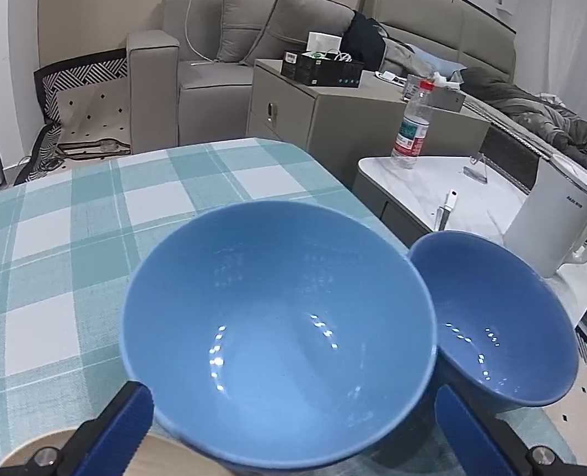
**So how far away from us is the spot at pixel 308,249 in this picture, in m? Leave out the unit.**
0.236

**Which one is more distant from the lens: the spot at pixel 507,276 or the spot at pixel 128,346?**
spot at pixel 507,276

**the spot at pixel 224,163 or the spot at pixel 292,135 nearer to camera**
spot at pixel 224,163

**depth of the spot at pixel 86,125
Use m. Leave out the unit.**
1.619

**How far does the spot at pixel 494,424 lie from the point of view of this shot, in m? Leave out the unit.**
0.071

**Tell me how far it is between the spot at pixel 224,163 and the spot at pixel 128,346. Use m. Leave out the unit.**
0.370

